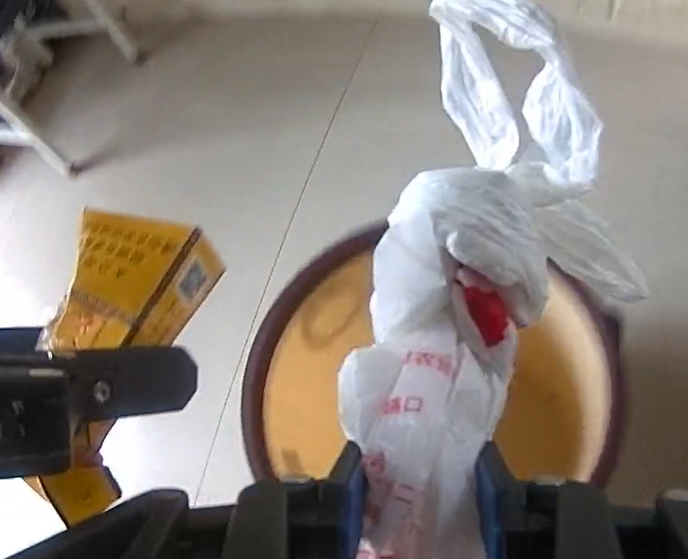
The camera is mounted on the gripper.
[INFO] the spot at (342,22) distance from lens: 1.223 metres
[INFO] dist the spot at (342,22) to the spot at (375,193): 0.457 metres
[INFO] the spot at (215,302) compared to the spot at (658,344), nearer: the spot at (658,344)
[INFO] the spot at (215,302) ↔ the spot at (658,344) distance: 0.723 metres
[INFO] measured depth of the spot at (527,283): 0.143 metres
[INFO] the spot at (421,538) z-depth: 0.115 metres
